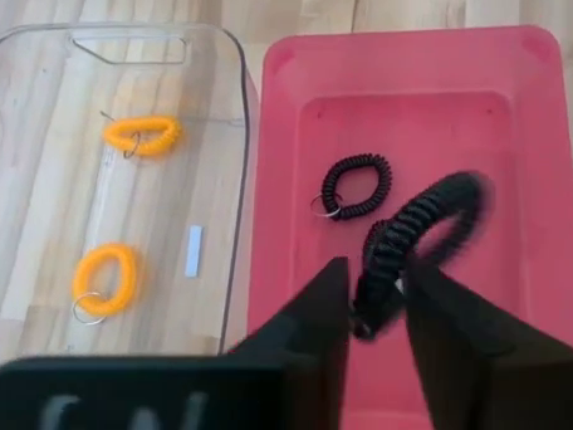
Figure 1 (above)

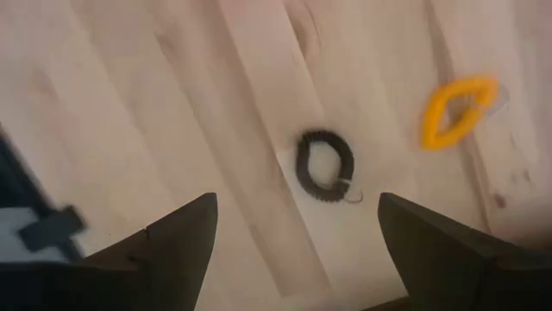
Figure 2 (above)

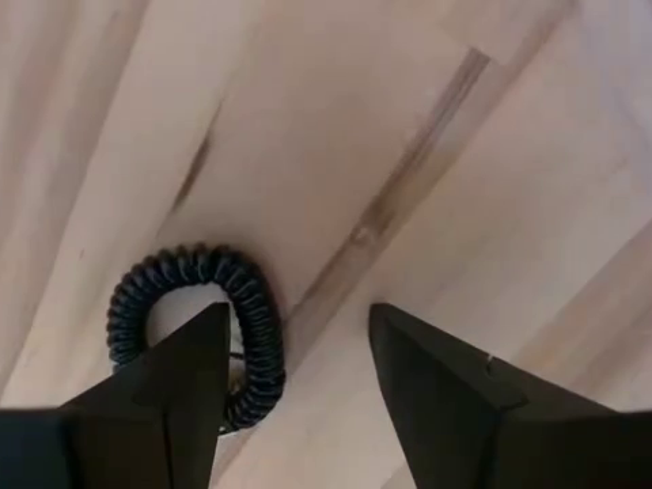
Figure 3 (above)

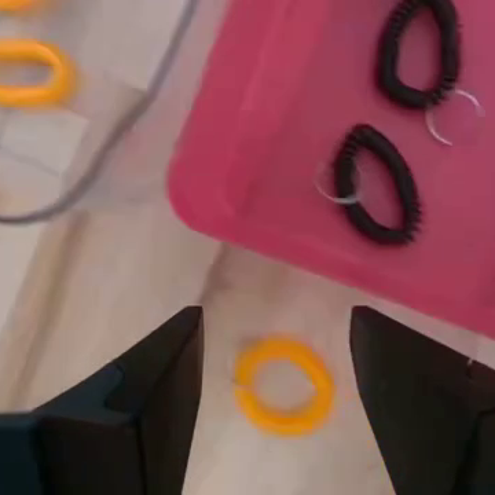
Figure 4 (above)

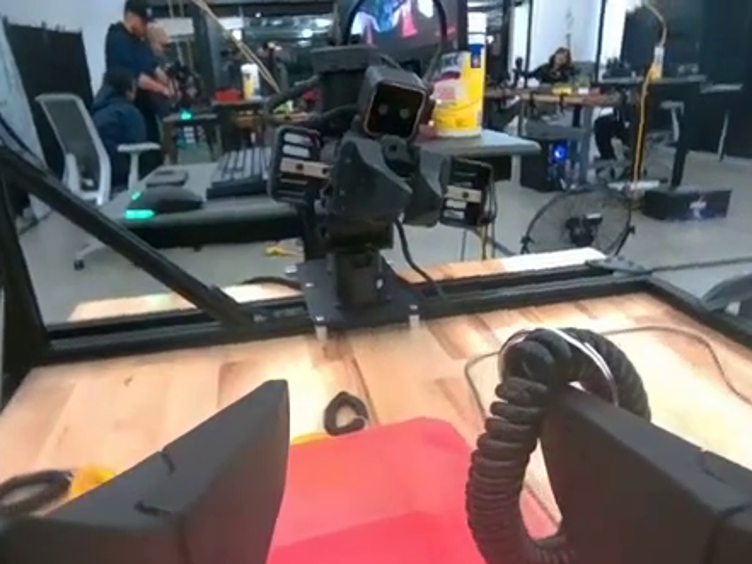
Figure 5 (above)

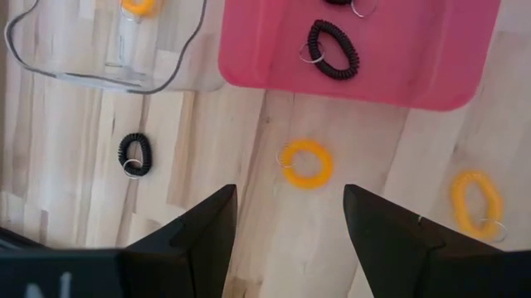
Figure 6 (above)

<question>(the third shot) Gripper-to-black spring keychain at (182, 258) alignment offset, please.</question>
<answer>left: 3.0 cm, then up: 1.7 cm</answer>
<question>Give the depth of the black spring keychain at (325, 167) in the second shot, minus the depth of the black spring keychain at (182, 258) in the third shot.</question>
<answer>11.8 cm</answer>
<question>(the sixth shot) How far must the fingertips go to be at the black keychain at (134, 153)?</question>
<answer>about 28.4 cm</answer>
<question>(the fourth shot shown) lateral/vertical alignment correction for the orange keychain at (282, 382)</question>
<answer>right: 1.3 cm, then down: 9.0 cm</answer>
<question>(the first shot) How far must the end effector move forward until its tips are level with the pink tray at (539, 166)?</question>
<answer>about 17.0 cm</answer>
